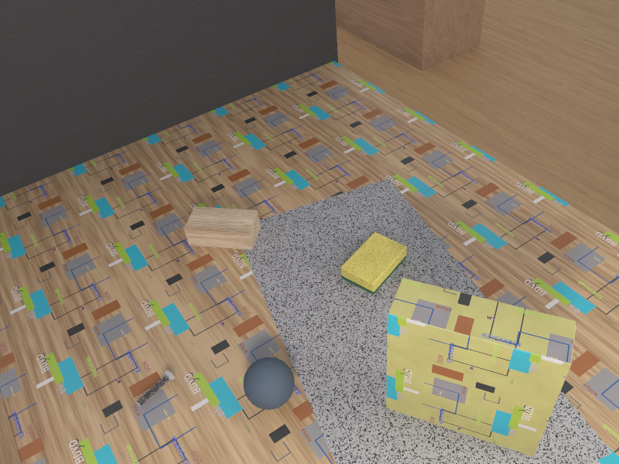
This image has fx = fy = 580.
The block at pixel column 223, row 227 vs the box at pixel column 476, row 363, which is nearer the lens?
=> box
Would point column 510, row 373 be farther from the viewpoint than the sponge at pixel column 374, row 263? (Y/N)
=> N
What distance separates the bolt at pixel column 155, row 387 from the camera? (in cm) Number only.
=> 78.7
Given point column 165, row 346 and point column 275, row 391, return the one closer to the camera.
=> point column 275, row 391
